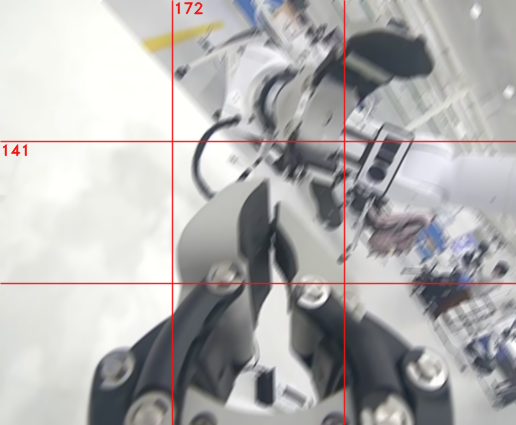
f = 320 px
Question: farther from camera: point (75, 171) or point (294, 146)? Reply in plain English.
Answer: Checking point (75, 171) against point (294, 146), the farther from the camera turns out to be point (75, 171).

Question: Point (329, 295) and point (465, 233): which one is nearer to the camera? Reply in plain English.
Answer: Point (329, 295) and point (465, 233) differ in depth, and the closer of them is point (329, 295).

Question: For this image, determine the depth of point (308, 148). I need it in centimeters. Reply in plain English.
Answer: The z-distance from the camera to point (308, 148) is 25.6 cm.

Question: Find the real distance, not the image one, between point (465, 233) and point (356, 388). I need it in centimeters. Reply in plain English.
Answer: Taking depth into account, point (465, 233) and point (356, 388) are 619.5 cm apart.

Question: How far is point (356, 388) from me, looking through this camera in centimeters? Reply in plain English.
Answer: From the lens, point (356, 388) is about 6.5 cm away.

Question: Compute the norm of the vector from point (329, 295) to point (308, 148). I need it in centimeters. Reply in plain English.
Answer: The distance of point (329, 295) from point (308, 148) is about 18.9 cm.

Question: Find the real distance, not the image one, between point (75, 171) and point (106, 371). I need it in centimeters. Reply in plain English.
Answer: As the crow flies, point (75, 171) to point (106, 371) is 30.9 cm.

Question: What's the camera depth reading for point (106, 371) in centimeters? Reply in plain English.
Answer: Point (106, 371) is at a depth of 7.1 cm.

